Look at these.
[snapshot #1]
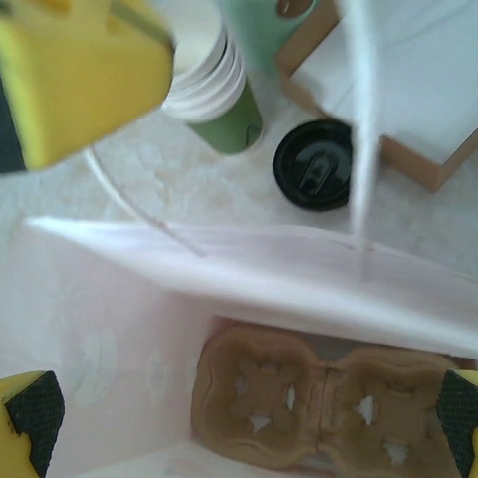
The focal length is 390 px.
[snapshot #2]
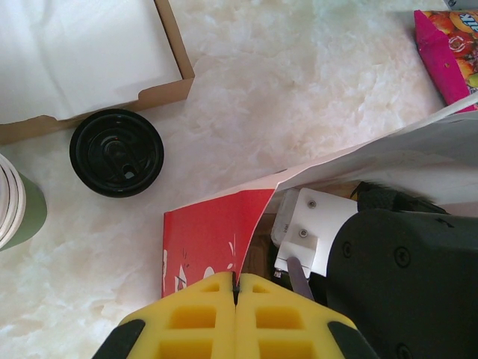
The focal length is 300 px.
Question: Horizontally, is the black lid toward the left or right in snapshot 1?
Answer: Right.

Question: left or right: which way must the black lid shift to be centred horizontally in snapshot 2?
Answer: Right.

